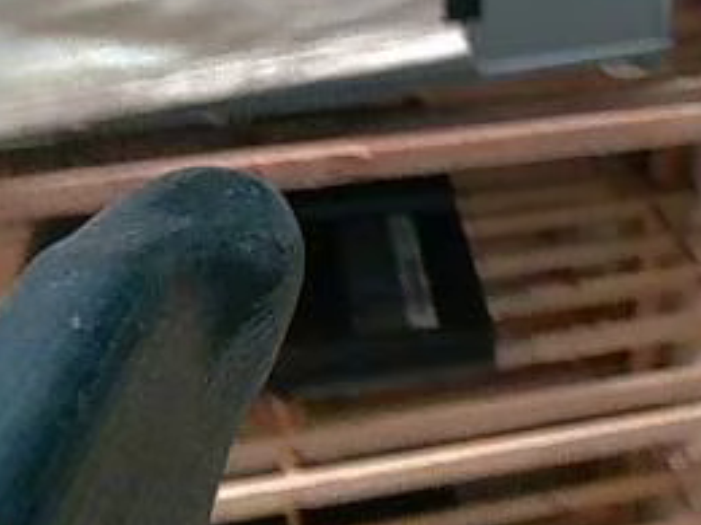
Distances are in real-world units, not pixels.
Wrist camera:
Prompt: Please compute the straight-line distance between the spot at pixel x=494, y=348 and the spot at pixel x=279, y=168.
Response: roughly 23 centimeters

Prompt: Quick one: depth of the spot at pixel x=519, y=230?
Response: It's about 74 centimeters away.

Prompt: what's the real distance the spot at pixel x=567, y=52 to the spot at pixel x=157, y=195
Response: That's roughly 41 centimeters.

Prompt: How far off is the spot at pixel x=519, y=230 from the spot at pixel x=165, y=518?
Response: About 66 centimeters.

Prompt: In this photo, does the spot at pixel x=494, y=348 lie less than 40 centimeters from the point the shot was taken from? Reply YES or NO.
Response: NO.

Prompt: Camera distance of the spot at pixel x=279, y=168?
Response: Looks like 46 centimeters.

Prompt: please estimate depth for the spot at pixel x=165, y=518
Response: About 9 centimeters.

Prompt: Is the spot at pixel x=567, y=52 in front of the spot at pixel x=157, y=195, as seen from the camera? Reply YES or NO.
Response: NO.

